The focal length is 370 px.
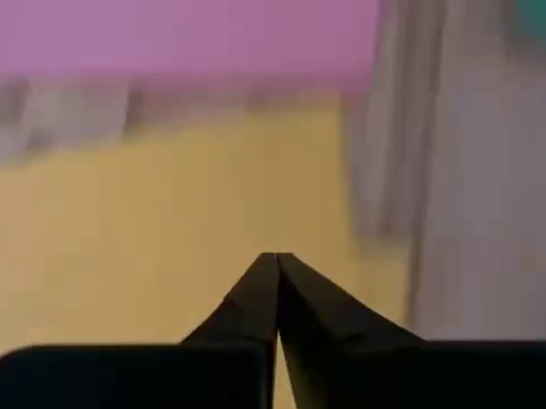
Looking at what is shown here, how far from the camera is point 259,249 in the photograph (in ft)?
0.58

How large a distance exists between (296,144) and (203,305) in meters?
0.09

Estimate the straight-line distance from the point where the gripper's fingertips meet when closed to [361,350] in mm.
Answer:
56

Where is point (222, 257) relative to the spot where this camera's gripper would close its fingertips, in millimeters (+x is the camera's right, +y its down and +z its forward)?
(-27, 6, 69)

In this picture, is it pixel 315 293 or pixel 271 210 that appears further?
pixel 271 210

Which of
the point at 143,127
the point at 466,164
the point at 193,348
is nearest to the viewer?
the point at 193,348

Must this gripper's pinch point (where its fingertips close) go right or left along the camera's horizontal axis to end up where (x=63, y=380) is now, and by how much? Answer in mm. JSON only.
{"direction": "left", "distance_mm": 23}

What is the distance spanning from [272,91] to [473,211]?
0.11 metres

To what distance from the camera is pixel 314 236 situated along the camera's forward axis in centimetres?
17.4

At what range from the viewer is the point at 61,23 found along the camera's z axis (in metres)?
0.20

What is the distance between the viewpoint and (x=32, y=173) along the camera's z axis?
0.650 feet

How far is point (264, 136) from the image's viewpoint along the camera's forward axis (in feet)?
0.60

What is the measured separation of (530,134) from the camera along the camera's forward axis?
0.17m

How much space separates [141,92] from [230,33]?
56 millimetres

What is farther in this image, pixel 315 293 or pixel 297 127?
pixel 297 127

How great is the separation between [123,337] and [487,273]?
0.571 feet

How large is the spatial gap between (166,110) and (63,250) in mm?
94

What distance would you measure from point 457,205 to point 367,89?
6.6cm

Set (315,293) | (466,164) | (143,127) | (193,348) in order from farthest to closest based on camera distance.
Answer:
(143,127)
(466,164)
(315,293)
(193,348)

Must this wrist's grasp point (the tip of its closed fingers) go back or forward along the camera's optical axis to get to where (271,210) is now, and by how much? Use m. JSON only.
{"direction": "forward", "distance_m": 0.068}

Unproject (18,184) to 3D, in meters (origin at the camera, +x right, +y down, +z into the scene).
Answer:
(-0.145, -0.011, 0.199)

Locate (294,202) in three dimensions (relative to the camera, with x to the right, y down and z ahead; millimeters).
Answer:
(10, -1, 177)

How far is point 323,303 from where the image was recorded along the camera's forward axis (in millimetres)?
74

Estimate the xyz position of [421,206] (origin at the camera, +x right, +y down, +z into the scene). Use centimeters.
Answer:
(6.6, 0.1, 16.9)

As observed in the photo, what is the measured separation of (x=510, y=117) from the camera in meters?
0.17

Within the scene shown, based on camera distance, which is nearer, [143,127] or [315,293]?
[315,293]

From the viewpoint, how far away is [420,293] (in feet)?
0.55
